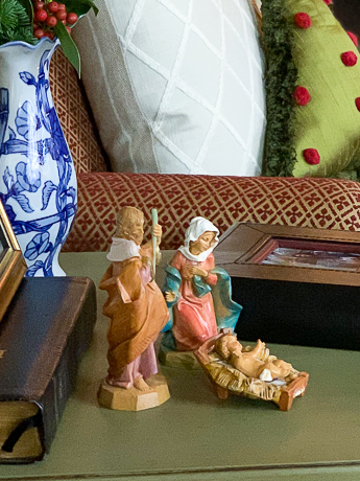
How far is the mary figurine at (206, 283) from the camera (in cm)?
75.0
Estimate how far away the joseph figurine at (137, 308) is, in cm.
68.2
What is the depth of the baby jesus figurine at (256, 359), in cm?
69.8
